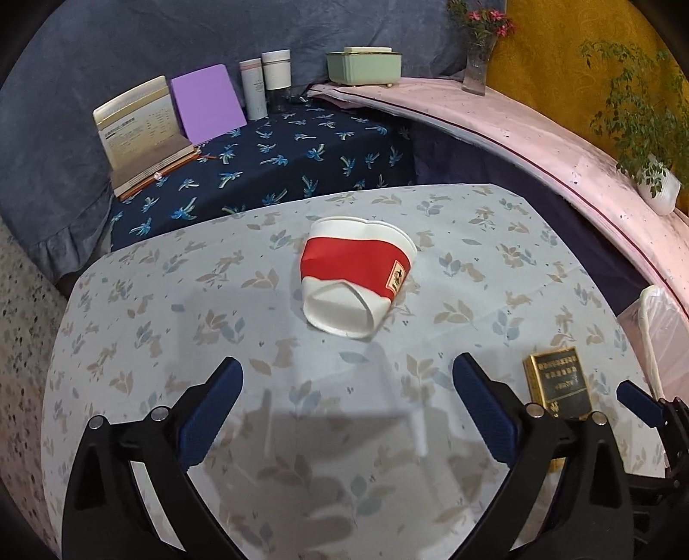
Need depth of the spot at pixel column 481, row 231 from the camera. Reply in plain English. About 25.5 cm from the camera.
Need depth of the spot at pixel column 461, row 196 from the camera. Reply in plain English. About 30.0 cm from the camera.
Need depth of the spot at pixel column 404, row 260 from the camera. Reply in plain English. About 19.4 cm from the camera.
